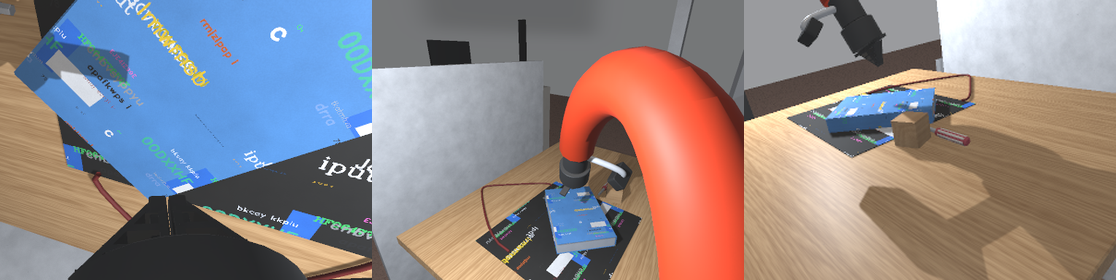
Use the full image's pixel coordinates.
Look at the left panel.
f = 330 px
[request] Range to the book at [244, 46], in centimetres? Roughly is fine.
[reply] About 17 centimetres
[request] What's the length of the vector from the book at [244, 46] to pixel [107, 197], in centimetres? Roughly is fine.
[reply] About 23 centimetres
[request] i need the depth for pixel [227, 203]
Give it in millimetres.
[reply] About 307 millimetres
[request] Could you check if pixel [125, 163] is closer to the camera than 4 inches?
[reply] No
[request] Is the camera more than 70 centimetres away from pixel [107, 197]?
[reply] No
